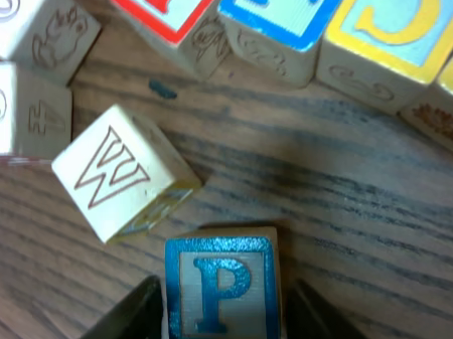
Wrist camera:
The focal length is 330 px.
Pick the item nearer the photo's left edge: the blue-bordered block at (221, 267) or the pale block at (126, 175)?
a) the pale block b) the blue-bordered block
a
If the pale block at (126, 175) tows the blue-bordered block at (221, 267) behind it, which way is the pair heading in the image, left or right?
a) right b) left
b
